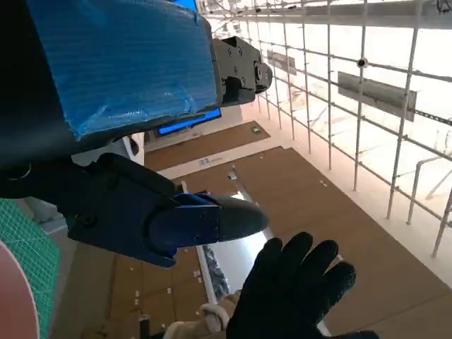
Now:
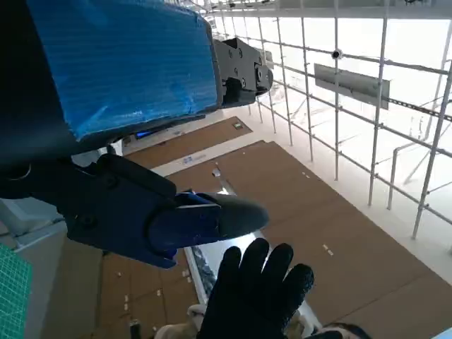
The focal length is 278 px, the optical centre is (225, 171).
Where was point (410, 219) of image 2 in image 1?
[431, 236]
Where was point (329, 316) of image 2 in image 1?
[340, 329]
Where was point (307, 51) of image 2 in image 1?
[332, 59]
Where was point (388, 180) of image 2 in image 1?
[410, 194]
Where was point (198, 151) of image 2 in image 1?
[215, 153]
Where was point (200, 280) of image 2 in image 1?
[211, 281]
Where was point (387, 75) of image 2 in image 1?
[414, 86]
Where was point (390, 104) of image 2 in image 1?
[415, 115]
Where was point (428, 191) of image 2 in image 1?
[450, 208]
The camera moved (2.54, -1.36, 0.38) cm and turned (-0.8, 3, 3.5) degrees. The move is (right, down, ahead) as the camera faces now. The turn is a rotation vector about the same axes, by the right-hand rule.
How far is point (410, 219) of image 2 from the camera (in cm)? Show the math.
Same point in image 1: (431, 236)
Lens distortion: small
Without the rotation = (431, 236) rotated by (0.8, -3, -3.5) degrees = (412, 218)
Shift in x = 412 − 410 = 2 px, too small to triangulate
Depth by eye ≈ 257.0 cm
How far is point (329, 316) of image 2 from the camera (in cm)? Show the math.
Same point in image 1: (340, 329)
Lens distortion: small
Without the rotation = (340, 329) rotated by (0.8, -3, -3.5) degrees = (331, 314)
Shift in x = 331 − 329 = 2 px, too small to triangulate
Depth by eye ≈ 186.7 cm
